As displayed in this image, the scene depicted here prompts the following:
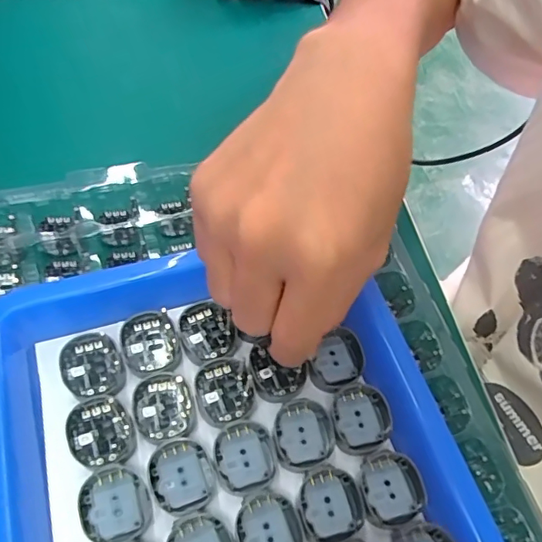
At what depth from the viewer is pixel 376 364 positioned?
0.242 metres

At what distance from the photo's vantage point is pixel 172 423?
0.222 metres

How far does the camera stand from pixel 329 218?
6.68 inches

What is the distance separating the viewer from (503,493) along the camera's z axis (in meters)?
0.224

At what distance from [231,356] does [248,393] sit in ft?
0.063

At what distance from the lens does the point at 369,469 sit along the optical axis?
0.715 ft

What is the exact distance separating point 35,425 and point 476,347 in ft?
0.905

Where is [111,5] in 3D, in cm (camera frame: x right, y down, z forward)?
(-12.8, -21.3, 43.4)

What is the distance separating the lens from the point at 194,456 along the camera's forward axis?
0.217m

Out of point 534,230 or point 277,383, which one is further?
point 534,230

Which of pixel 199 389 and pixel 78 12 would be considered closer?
pixel 199 389

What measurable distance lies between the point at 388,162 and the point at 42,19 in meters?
0.360

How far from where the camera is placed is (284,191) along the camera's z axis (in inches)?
6.86

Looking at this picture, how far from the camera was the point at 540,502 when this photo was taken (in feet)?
1.005

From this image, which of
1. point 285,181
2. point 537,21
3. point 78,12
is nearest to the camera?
point 285,181

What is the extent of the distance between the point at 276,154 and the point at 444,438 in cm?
14.4

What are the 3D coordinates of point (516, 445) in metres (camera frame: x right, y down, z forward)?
(0.149, 0.106, 0.311)

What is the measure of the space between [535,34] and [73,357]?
0.288 m

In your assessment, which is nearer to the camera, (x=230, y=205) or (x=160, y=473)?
(x=230, y=205)

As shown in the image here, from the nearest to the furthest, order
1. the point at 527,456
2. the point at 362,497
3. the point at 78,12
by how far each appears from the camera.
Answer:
1. the point at 362,497
2. the point at 527,456
3. the point at 78,12

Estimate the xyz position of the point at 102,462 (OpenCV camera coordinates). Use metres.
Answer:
(-0.068, 0.078, 0.212)

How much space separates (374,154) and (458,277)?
0.279 meters

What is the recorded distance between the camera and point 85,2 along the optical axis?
431mm
